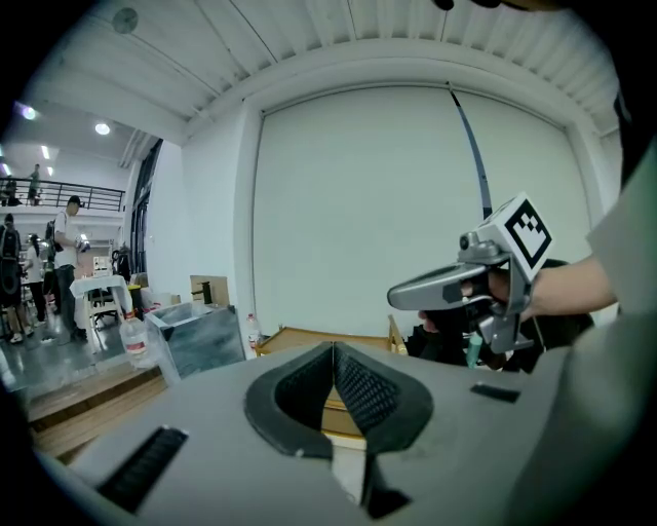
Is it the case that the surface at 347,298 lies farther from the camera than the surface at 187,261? No
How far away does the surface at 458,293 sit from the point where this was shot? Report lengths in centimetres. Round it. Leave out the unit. 12
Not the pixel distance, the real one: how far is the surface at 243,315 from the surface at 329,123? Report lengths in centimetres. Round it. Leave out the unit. 167
